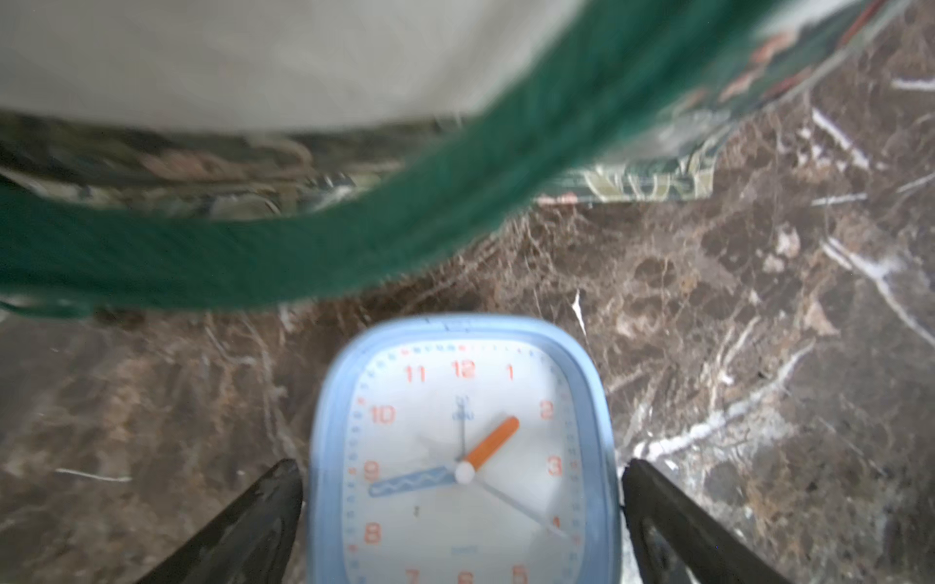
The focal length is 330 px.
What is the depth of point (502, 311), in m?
0.14
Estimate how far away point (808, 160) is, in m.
0.17
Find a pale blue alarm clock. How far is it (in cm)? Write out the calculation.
Pixel: (462, 485)
Edges: (311, 449), (613, 449)
Span in pixels = 613 - 311 = 302 px
Physical span ≈ 8.7 cm
Depth = focal length * physical span / span in pixels = 330 * 8.7 / 302 = 9.5 cm
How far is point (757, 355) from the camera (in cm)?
14.3
